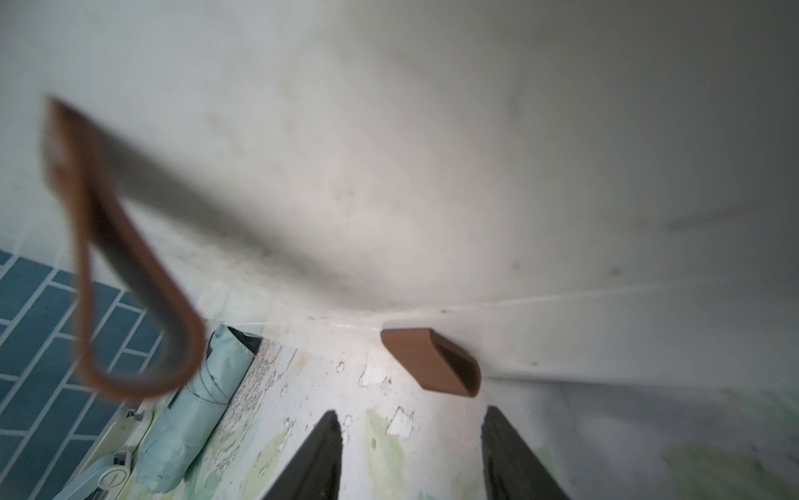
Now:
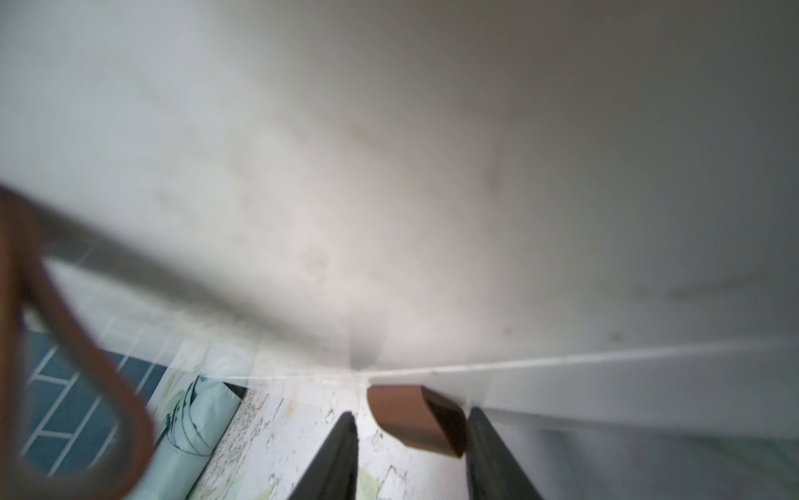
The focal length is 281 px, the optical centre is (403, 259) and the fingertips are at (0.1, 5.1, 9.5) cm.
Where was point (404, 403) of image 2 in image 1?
[414, 346]
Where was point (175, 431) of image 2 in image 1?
[194, 381]
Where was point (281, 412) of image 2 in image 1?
[293, 364]
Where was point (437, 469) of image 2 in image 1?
[443, 408]
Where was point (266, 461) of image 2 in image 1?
[281, 407]
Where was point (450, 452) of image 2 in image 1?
[458, 390]
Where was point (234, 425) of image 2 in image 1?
[249, 377]
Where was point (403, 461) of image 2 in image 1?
[410, 403]
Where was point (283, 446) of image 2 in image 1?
[296, 394]
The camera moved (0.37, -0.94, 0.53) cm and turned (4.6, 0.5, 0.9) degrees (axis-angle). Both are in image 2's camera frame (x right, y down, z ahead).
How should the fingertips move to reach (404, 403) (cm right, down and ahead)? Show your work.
Match in image 1: (414, 346)
Lens distortion: small, but non-square pixels can throw off triangulation
Depth ≈ 9.2 cm
Right of the camera ≈ 0.0 cm
Down from the camera ≈ 4.4 cm
Offset = (right, down, depth) - fingertips = (0.0, 4.4, 9.2) - (0.1, 5.1, 9.5) = (-0.1, -0.7, -0.3) cm
Is that point where the fingertips would close? yes
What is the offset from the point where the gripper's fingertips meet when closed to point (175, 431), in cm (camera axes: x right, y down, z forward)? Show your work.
Match in image 1: (194, 381)
Lens distortion: small, but non-square pixels can throw off triangulation
Depth ≈ 23.8 cm
Right of the camera ≈ -19.4 cm
Down from the camera ≈ 13.6 cm
Offset = (right, down, depth) - fingertips = (-19.4, 13.6, 23.8) - (0.1, 5.1, 9.5) = (-19.5, 8.5, 14.3) cm
Is that point where the fingertips would close? no
